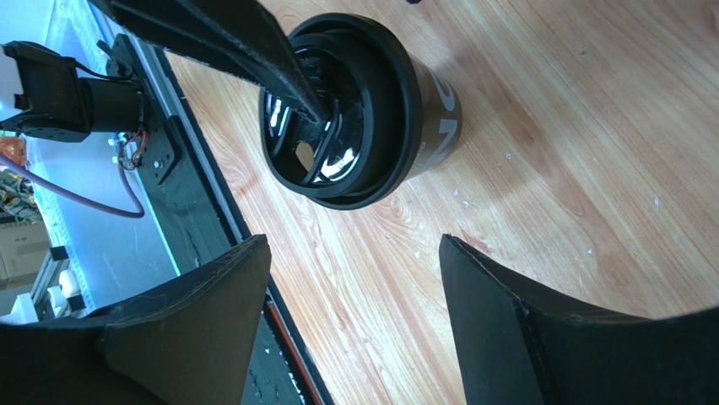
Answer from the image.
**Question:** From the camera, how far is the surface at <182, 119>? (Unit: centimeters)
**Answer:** 43.4 centimeters.

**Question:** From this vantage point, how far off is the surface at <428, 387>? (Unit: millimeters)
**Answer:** 275 millimeters.

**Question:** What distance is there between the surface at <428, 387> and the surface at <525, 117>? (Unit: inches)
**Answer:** 8.1 inches.

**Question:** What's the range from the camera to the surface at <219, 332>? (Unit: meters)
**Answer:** 0.096 meters.

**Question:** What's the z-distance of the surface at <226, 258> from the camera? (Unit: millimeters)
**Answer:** 114 millimeters.

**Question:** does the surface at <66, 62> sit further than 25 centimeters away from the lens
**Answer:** Yes.

